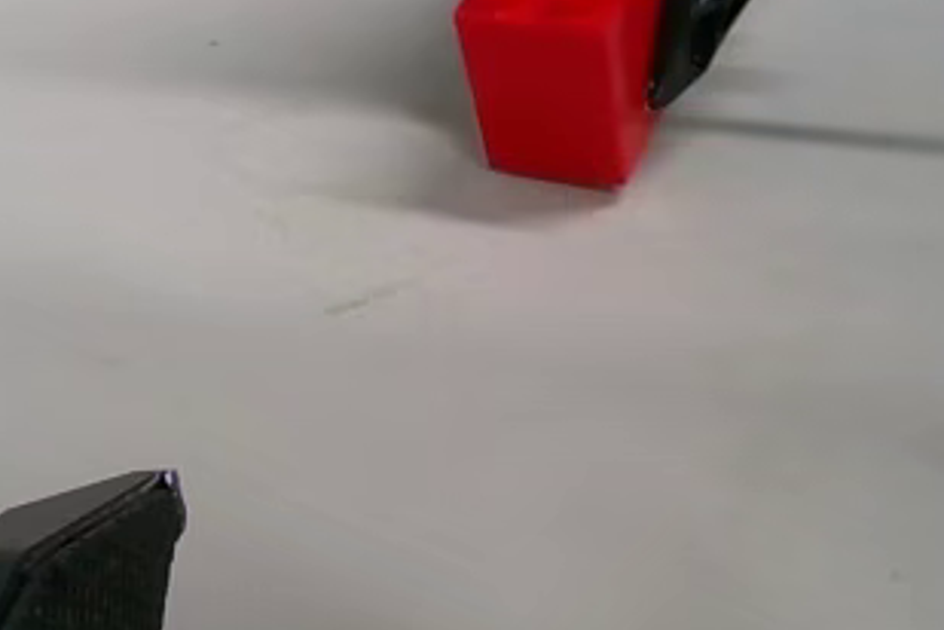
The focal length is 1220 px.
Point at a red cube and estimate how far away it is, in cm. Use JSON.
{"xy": [560, 13], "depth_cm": 21.5}
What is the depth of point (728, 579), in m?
0.168
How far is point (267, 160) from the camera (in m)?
0.257
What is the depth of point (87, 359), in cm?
20.8
